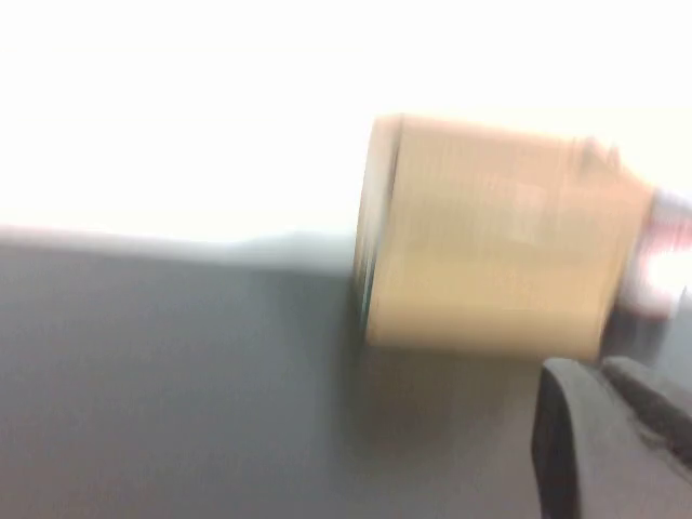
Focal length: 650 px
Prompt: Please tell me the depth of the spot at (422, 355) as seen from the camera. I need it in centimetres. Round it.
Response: The camera is 51 cm from the spot at (422, 355).

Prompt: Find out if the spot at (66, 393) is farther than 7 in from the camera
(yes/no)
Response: yes

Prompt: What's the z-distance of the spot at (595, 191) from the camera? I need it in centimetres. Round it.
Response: 49 cm from the camera.

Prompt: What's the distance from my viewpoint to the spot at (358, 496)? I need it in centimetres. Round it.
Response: 37 cm, roughly.

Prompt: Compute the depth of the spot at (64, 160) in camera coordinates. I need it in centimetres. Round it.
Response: 61 cm, roughly.

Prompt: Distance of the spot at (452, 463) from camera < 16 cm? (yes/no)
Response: no

